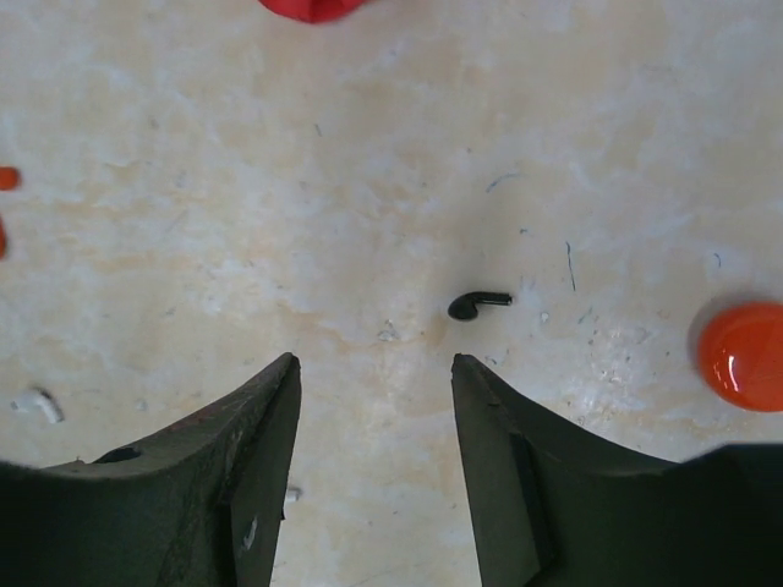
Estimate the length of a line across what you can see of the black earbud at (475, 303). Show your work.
Physical size ~ 3.1 cm
Opposite edges: (449, 314), (505, 292)
Size in the image = sqrt((505 - 449)**2 + (314 - 292)**2) = 60 px
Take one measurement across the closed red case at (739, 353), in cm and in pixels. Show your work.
Physical size ~ 4.6 cm
Opposite edges: (739, 305), (739, 406)
Size in the image = 406 - 305 = 101 px
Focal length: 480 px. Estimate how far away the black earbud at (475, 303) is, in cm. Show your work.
Depth = focal length * physical size / size in the image = 480 * 3.1 / 60 = 24.8 cm
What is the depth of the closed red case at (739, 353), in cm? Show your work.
Depth = focal length * physical size / size in the image = 480 * 4.6 / 101 = 21.9 cm
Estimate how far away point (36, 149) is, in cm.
30.8
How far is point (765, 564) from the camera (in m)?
0.035
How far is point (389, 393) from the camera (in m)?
0.267
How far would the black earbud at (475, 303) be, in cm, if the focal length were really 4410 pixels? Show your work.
Depth = focal length * physical size / size in the image = 4410 * 3.1 / 60 = 227.8 cm
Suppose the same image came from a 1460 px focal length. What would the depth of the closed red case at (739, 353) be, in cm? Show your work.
Depth = focal length * physical size / size in the image = 1460 * 4.6 / 101 = 66.5 cm
